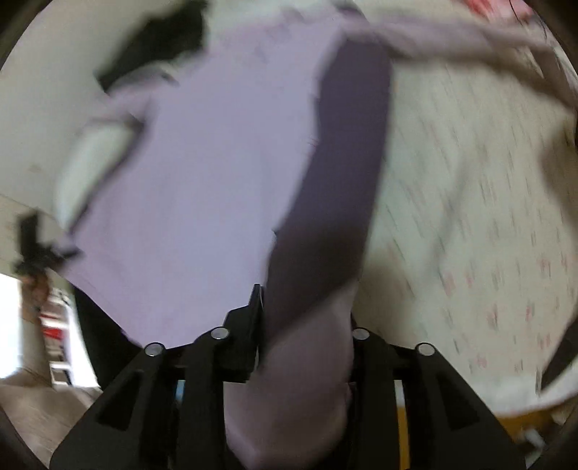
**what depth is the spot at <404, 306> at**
16.5cm.

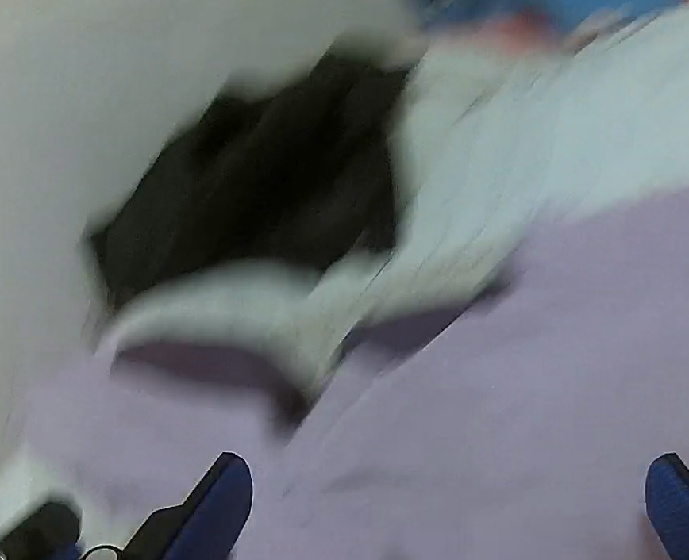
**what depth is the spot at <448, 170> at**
59.9cm.

